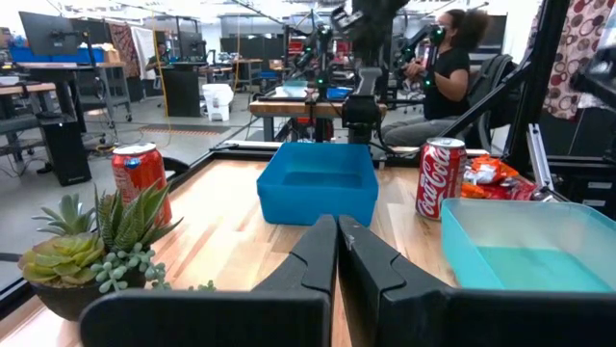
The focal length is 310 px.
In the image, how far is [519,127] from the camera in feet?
2.228

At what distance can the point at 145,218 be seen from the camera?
0.318 m

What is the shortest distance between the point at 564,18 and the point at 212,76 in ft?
18.510

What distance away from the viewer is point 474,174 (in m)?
0.634

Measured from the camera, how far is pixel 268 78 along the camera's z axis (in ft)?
17.938

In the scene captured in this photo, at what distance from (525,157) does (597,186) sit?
0.579 feet

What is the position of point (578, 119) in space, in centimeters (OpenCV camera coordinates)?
(228.8, -48.5, 262.4)

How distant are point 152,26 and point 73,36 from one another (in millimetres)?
1726

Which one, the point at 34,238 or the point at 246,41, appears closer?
the point at 34,238

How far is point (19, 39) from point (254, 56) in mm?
3035

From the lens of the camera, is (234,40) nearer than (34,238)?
No

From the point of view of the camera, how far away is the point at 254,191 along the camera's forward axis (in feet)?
2.002

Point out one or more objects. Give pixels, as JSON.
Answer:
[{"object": "person", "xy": [448, 58]}]

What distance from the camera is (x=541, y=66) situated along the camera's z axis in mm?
630

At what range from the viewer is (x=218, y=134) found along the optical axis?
4551mm

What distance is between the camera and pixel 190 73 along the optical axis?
17.600 ft

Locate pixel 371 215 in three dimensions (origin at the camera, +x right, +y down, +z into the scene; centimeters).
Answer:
(9.1, 5.8, 46.6)
